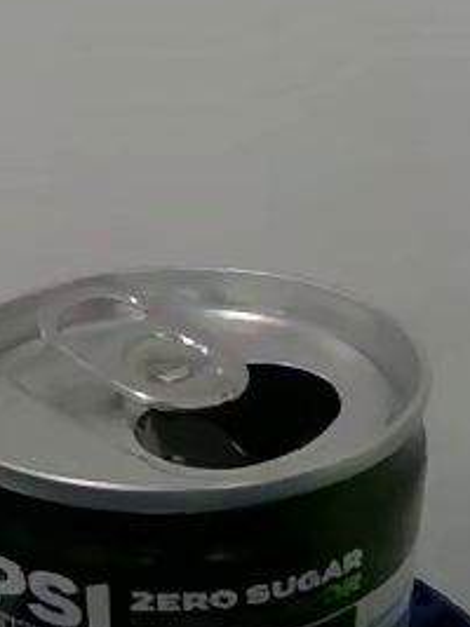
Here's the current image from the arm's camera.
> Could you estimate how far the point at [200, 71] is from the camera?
209 mm.
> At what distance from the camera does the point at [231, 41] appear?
202 mm.
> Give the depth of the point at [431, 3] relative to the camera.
177 mm.
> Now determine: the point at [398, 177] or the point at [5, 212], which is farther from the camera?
The point at [5, 212].
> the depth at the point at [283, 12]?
192 mm.
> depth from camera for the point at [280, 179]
208 mm.
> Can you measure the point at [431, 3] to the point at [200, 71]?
55 mm.
